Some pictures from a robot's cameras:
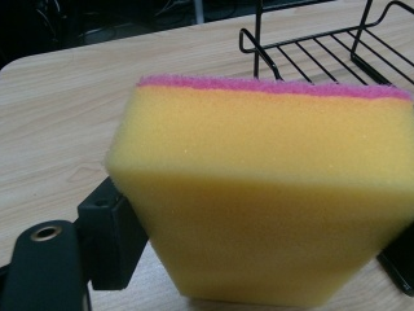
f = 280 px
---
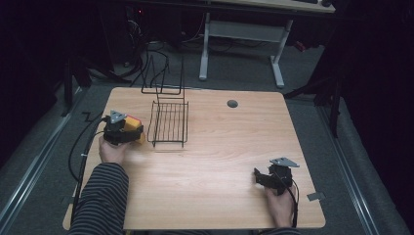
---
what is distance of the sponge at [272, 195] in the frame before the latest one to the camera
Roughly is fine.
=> Roughly 5 cm
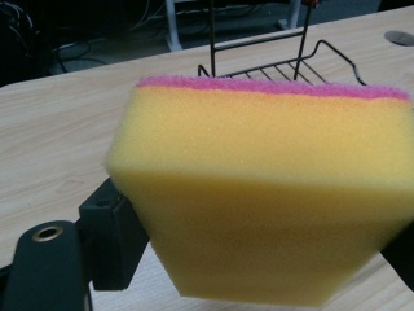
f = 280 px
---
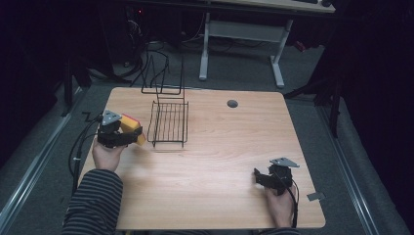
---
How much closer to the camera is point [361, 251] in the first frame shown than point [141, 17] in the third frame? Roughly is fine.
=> 167 cm
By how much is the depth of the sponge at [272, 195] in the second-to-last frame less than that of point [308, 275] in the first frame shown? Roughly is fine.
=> 3 cm
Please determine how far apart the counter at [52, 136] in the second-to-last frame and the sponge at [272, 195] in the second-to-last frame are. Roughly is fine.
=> Roughly 29 cm
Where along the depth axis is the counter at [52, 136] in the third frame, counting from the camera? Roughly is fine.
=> Roughly 29 cm
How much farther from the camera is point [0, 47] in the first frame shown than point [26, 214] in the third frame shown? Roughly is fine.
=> 77 cm
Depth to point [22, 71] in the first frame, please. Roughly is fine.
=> Roughly 29 cm
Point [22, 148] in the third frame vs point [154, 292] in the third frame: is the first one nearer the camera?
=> Nope
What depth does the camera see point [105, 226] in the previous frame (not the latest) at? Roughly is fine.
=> Roughly 7 cm
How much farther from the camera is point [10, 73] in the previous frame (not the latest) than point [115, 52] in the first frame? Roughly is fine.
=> 89 cm
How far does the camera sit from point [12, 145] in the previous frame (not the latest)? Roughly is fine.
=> Roughly 28 cm
